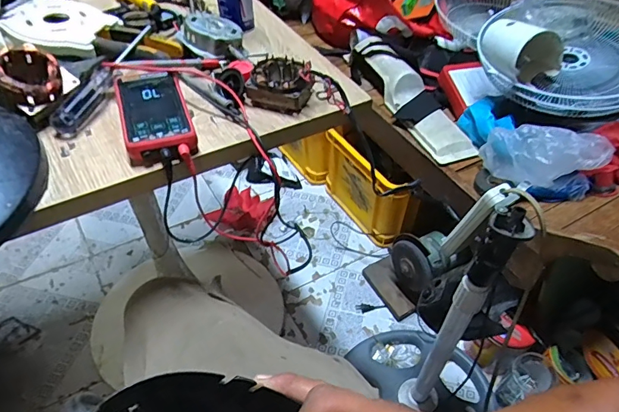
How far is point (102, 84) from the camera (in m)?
0.547
